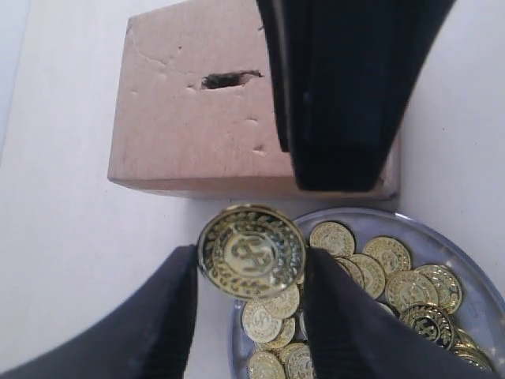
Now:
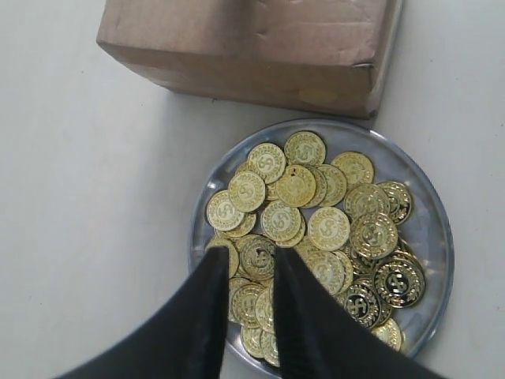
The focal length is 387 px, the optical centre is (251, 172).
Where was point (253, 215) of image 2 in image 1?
[292, 320]
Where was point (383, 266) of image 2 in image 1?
hidden
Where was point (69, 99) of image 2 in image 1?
[97, 221]
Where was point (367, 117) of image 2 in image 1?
[388, 198]
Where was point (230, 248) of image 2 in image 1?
[272, 362]
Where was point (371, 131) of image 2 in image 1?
[396, 214]
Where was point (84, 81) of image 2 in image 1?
[109, 201]
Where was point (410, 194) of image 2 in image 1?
[456, 277]
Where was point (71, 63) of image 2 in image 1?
[95, 186]
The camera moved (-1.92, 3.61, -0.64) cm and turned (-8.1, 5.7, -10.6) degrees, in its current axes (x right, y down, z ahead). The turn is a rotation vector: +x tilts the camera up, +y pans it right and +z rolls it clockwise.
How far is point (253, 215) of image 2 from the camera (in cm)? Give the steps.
In image 1: (292, 320)
Lens distortion: small
Corrected for the turn = (292, 320) rotated by (8.1, -5.7, 10.6) degrees = (231, 261)
Shift in y = 261 − 215 = 46 px
Pixels from centre = 261 − 172 = 89 px
Depth = (focal length × move down − pixels from centre × move ahead) / shift = (387 × 3.61 − 89 × (-0.64)) / 46 = (1397.07 − (-56.96)) / 46 = 1454.03 / 46 = 31.6 cm
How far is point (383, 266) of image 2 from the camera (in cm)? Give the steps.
In image 1: hidden, so can't triangulate
Depth by eye ≈ 28.1 cm
